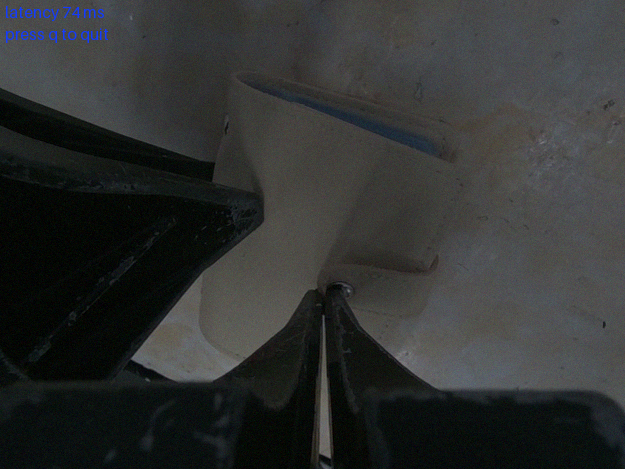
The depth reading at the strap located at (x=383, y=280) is 14.3 cm.
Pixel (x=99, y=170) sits 9.2 cm from the camera.
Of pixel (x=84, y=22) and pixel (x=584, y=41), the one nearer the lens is pixel (x=584, y=41).
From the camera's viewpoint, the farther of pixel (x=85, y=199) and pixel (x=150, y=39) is pixel (x=150, y=39).
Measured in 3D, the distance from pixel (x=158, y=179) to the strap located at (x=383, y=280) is 7.6 cm.
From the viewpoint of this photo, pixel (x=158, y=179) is 10.5 cm away.
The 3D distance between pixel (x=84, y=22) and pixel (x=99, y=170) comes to 8.9 cm.
